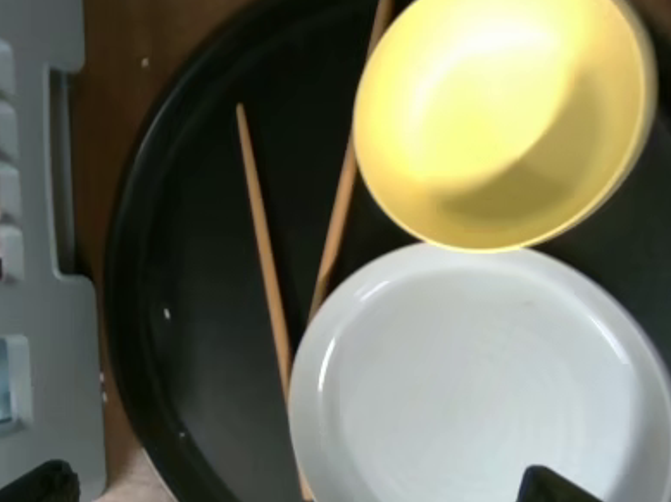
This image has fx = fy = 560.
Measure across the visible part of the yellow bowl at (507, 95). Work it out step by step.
Actual span ≈ 12.0 cm
Edge pixels: (354, 114), (652, 114)
Span in the image = 652 − 354 = 298 px
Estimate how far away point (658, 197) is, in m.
0.249
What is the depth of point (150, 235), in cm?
38.6
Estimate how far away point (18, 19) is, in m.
0.365
